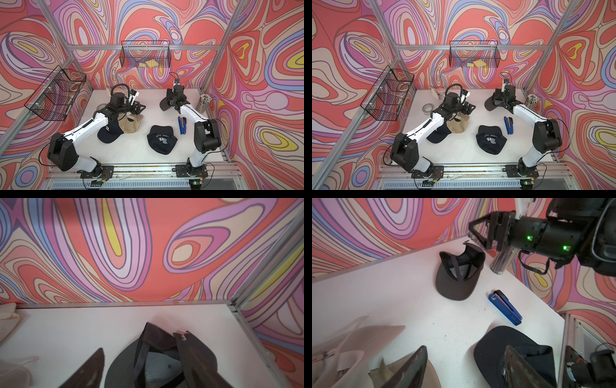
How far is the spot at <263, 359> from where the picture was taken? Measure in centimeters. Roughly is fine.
31 centimeters

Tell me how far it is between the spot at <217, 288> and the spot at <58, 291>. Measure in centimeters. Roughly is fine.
63 centimeters

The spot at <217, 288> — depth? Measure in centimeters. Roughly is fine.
41 centimeters

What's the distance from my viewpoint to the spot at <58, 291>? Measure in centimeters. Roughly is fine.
42 centimeters

